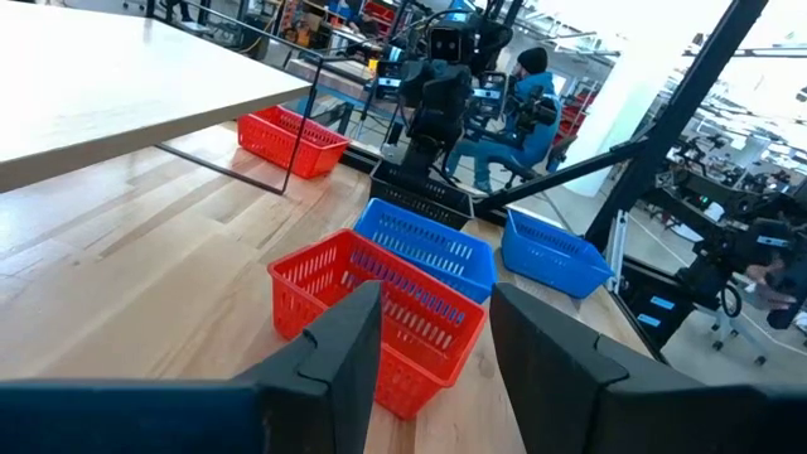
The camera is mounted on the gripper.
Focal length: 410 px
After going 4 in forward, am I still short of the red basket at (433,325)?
yes
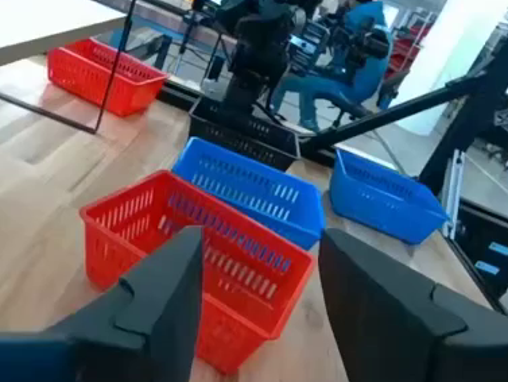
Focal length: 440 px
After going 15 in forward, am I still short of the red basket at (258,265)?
no
